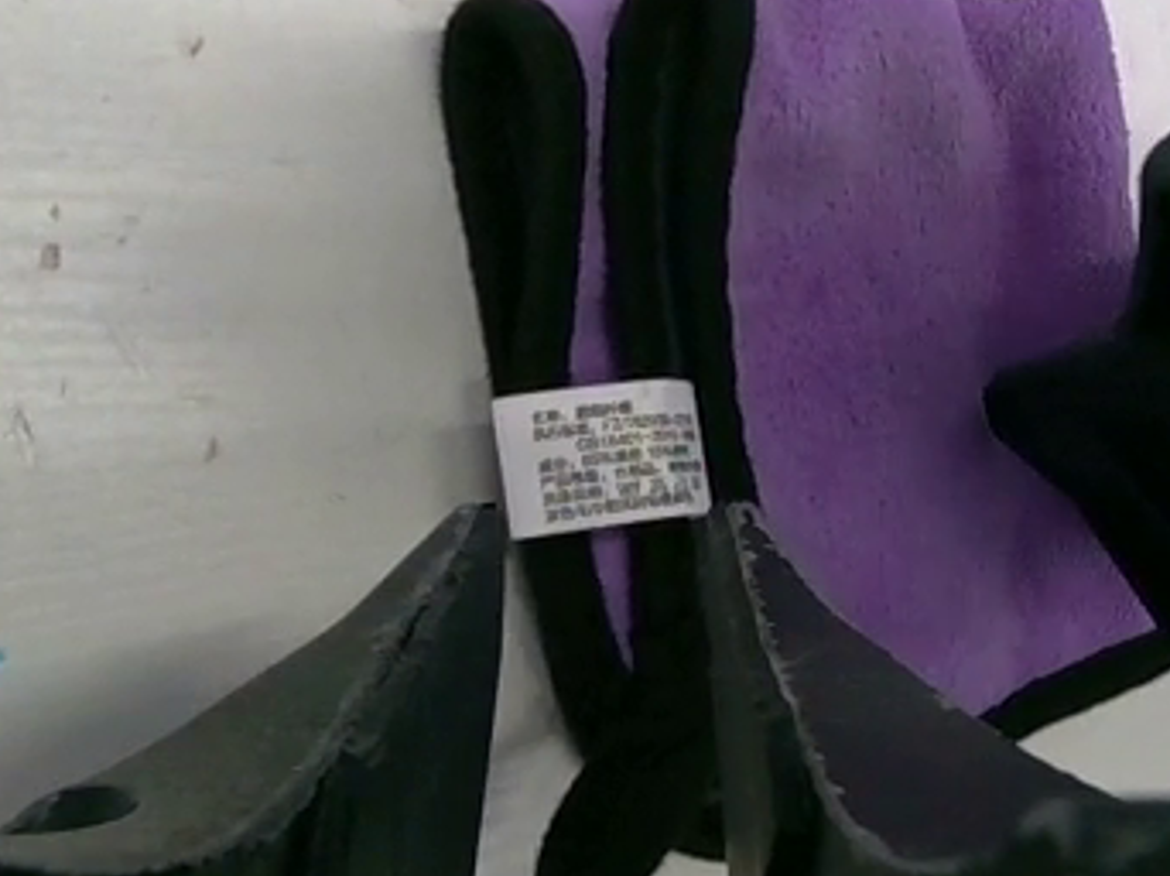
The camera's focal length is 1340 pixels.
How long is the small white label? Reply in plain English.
Approximately 3.1 centimeters.
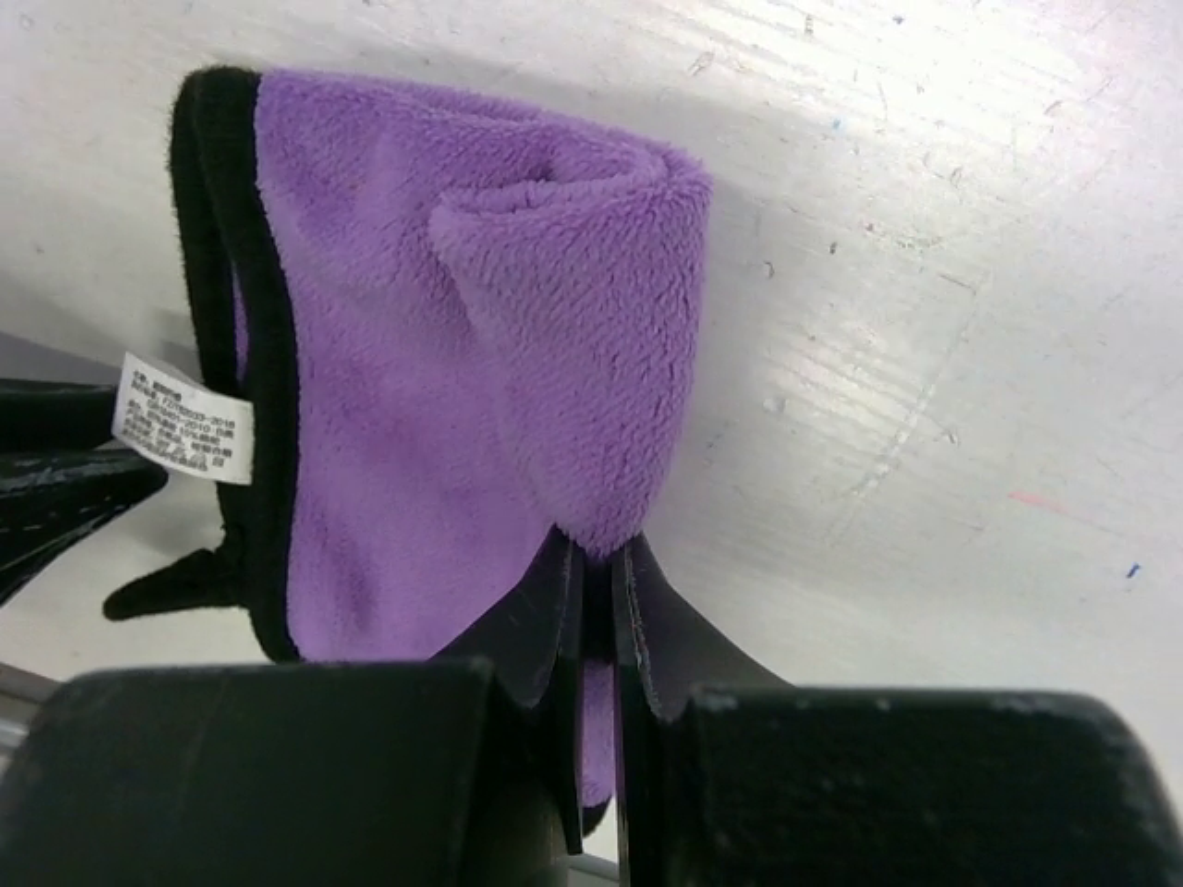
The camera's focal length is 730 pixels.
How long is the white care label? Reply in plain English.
Approximately 3.1 centimeters.
